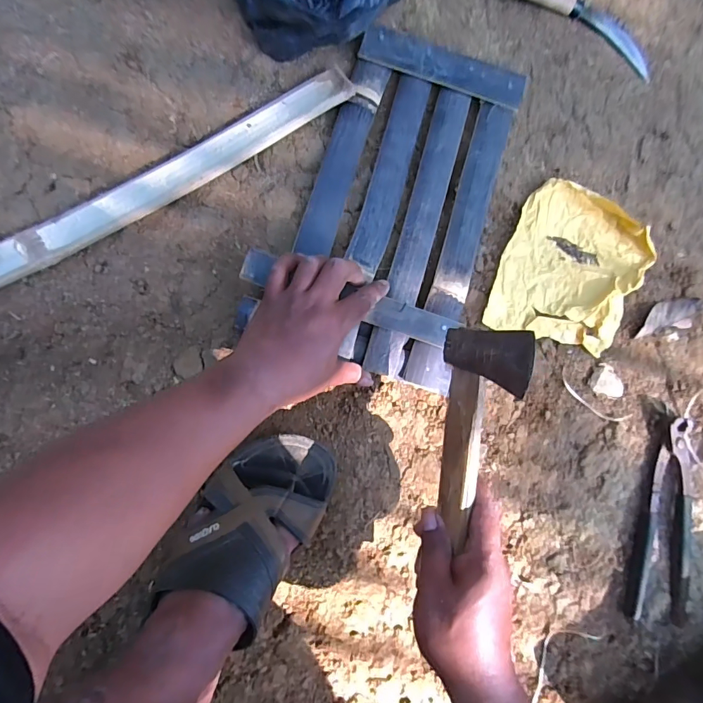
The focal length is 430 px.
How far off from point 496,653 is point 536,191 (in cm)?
42.8

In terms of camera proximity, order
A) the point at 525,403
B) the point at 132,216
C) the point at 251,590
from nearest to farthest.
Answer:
the point at 251,590 → the point at 132,216 → the point at 525,403

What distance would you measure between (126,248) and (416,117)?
32.3cm

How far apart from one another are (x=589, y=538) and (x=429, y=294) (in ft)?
1.010

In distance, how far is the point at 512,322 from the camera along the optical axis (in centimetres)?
45.3

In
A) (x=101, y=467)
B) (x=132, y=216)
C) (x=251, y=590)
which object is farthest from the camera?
(x=132, y=216)

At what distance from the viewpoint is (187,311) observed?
0.432 m

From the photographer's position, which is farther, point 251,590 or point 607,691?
point 607,691

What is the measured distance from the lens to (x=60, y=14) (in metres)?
0.433

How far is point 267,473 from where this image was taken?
423 millimetres

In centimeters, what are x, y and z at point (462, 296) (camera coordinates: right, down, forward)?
(11.2, -5.6, 44.0)

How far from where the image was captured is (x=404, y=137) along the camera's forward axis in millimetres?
445

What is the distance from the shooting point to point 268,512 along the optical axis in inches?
15.41

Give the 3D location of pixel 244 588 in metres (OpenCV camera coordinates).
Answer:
(-0.090, 0.199, 0.365)

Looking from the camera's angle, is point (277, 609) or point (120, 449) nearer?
point (120, 449)

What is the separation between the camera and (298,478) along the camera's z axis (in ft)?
1.383

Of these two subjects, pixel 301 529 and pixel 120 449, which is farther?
pixel 301 529

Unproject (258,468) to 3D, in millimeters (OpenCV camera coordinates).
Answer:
(-91, 114, 423)

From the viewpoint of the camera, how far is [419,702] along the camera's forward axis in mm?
437

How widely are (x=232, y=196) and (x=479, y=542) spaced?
0.391m

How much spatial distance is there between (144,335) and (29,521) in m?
0.258

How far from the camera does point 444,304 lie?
435 millimetres

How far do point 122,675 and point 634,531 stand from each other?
491mm
